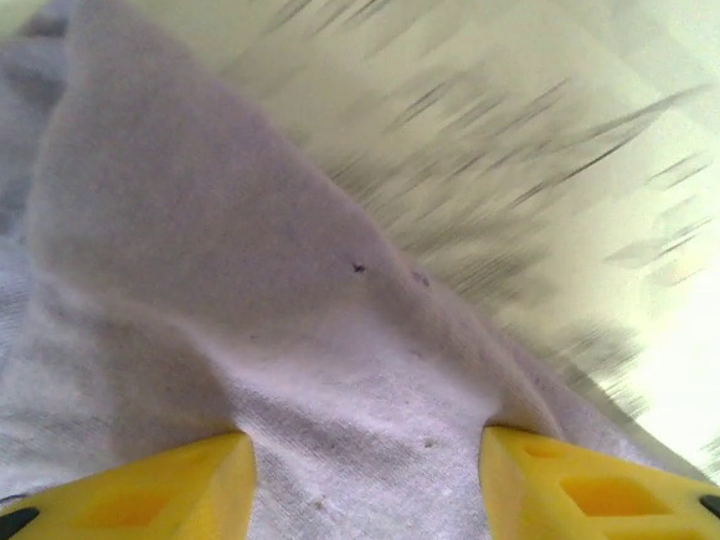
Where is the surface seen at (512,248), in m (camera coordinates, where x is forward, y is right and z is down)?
(0.087, 0.027, -0.004)

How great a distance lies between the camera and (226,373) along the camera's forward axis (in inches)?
3.29

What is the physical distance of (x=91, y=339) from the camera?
79 mm

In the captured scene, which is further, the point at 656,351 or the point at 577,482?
the point at 656,351

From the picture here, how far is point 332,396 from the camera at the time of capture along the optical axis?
87mm

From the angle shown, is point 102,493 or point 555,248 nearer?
point 102,493

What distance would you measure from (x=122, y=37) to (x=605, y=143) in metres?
0.078

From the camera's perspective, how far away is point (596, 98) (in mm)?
80

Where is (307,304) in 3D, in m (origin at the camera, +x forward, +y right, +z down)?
(0.080, -0.009, 0.006)

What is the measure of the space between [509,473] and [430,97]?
6.1 cm

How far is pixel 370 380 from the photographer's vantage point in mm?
86

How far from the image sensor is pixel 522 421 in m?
0.088

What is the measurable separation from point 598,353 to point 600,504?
0.111 feet

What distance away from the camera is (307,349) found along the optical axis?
83mm

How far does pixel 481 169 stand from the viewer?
0.082 meters

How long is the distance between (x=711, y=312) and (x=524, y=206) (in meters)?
0.049

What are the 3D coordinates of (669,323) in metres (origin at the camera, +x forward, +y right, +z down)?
(0.097, 0.063, 0.011)

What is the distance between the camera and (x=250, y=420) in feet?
0.288
